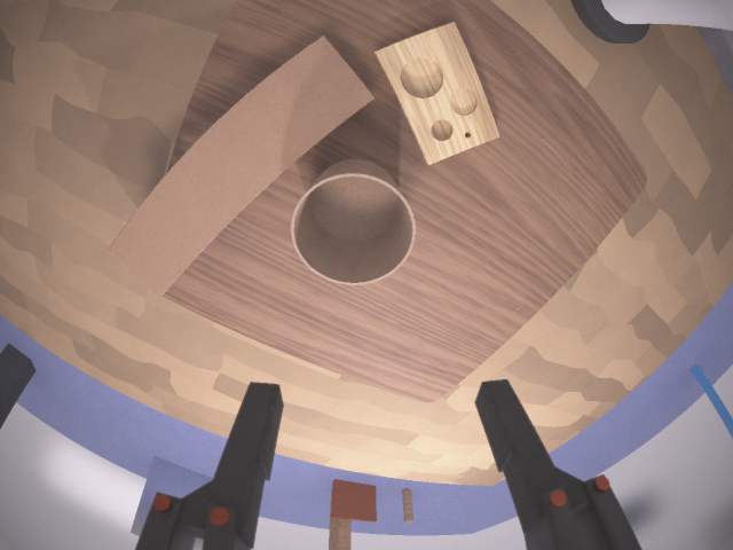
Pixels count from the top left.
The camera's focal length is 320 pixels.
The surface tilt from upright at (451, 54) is 90°.
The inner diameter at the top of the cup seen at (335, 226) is 83 mm.
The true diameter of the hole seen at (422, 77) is 32 mm.
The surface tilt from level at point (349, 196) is 0°.
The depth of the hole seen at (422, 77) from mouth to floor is 10 mm.
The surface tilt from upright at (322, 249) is 5°.
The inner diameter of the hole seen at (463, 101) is 22 mm.
